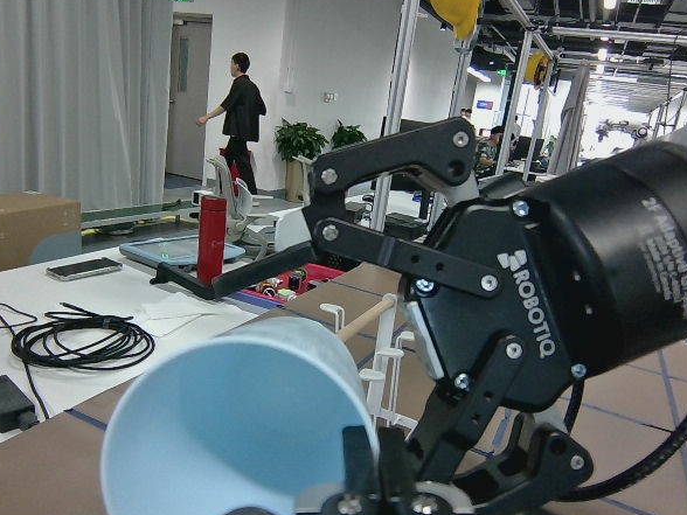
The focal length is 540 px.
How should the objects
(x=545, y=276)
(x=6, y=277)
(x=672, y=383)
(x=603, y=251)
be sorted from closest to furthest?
(x=603, y=251) < (x=545, y=276) < (x=672, y=383) < (x=6, y=277)

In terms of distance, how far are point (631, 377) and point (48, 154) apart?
12.829 feet

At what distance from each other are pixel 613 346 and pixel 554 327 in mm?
22

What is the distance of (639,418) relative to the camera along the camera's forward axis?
84.4 cm

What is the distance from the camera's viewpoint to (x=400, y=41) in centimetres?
130.5

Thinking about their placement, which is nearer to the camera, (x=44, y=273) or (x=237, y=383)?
(x=237, y=383)

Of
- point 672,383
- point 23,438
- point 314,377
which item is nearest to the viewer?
point 314,377

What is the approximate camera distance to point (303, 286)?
4.638 feet

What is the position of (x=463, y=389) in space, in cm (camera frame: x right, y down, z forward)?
(4.3, 4.7, 19.4)

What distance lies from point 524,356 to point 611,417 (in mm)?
763

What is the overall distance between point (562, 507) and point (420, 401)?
0.242m

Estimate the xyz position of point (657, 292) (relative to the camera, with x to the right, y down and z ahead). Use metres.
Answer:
(0.102, 0.011, 0.176)

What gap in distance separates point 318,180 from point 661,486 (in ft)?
2.340

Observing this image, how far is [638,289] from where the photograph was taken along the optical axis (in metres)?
0.175

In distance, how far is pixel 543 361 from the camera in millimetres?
198

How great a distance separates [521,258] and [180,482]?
14.0cm

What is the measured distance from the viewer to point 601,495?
0.752 ft

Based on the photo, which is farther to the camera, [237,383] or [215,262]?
[215,262]

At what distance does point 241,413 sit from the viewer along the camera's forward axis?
213 mm

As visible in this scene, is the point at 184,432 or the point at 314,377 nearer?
the point at 184,432

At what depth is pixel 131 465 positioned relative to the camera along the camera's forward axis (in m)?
0.159

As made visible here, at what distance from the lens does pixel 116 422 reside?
15.3 centimetres

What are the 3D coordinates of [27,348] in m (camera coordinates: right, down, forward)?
(-0.540, 0.156, 0.919)
